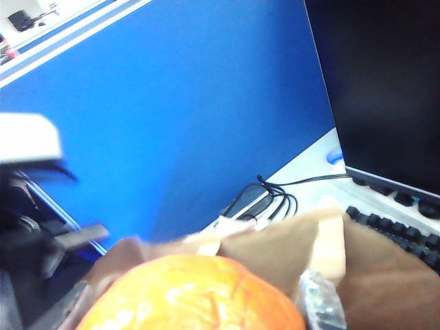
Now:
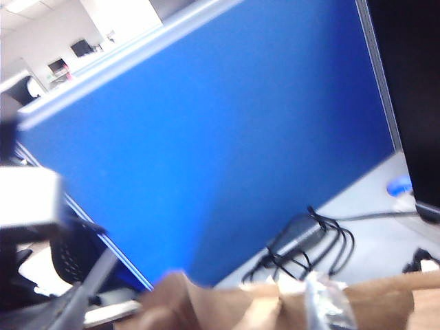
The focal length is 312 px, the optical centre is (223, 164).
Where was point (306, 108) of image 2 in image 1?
[254, 84]
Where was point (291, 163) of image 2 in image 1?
[242, 136]
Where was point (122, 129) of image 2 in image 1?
[74, 104]
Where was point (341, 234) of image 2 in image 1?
[286, 199]
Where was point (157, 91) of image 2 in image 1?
[109, 66]
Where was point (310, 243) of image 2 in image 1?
[260, 209]
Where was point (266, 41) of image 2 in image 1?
[214, 18]
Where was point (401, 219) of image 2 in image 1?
[335, 182]
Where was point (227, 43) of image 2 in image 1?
[176, 19]
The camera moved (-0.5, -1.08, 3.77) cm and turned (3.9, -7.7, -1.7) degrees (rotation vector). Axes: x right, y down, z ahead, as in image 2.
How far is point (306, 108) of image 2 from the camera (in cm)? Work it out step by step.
Match in image 1: (254, 84)
Lens distortion: small
With the camera's turn undone = (254, 84) rotated by (-3.9, 7.7, 1.7) degrees = (298, 106)
Shift in x = 298 - 306 = -8 px, too small to triangulate
Estimated depth ≈ 59.6 cm
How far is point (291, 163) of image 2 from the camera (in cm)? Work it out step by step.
Match in image 1: (242, 136)
Lens distortion: small
With the camera's turn undone = (242, 136) rotated by (-3.9, 7.7, 1.7) degrees = (285, 158)
Shift in x = 285 - 291 = -6 px, too small to triangulate
Estimated depth ≈ 62.3 cm
